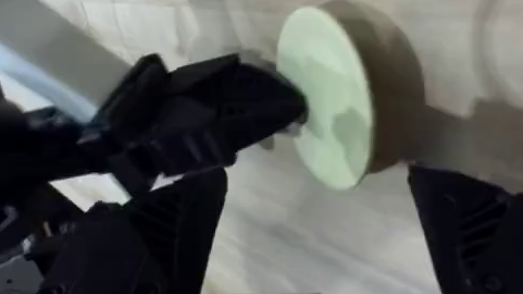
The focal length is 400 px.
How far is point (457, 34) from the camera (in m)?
0.21
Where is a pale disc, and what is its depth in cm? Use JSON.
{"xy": [319, 60], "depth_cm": 24.8}
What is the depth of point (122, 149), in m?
0.25
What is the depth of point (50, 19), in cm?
26.4
